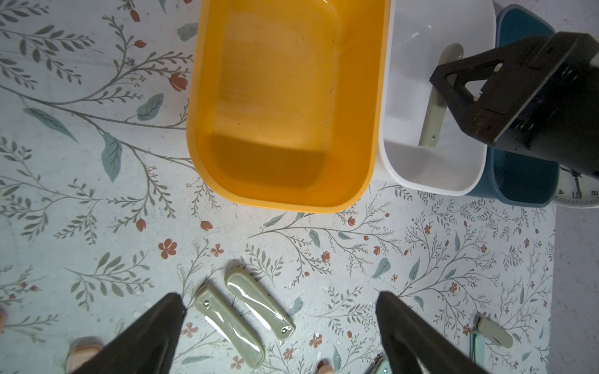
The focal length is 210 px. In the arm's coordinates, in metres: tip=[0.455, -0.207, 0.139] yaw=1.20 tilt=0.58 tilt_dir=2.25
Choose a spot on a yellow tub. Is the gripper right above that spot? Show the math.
Yellow tub: pixel (285, 98)
Spot straight below the gripper: (245, 239)
Gap right in the picture ≈ 0.041 m
Gap up in the picture ≈ 0.143 m
Picture right, in the arm's axes = (cos(yaw), sin(yaw)) = (cos(1.20), sin(1.20)) = (0.362, 0.932)
Picture up, in the arm's axes = (-sin(yaw), cos(yaw)) = (-0.932, 0.362)
Move = gap right * picture right + gap up * picture up = 0.041 * (0.362, 0.932) + 0.143 * (-0.932, 0.362) = (-0.118, 0.090) m
Goal = tip + move = (0.455, -0.207) + (-0.118, 0.090) = (0.337, -0.117) m
Distance to move = sqrt((-0.118)^2 + 0.090^2) = 0.148 m
Lined up (within 0.02 m)? 0.148 >= 0.02, so no
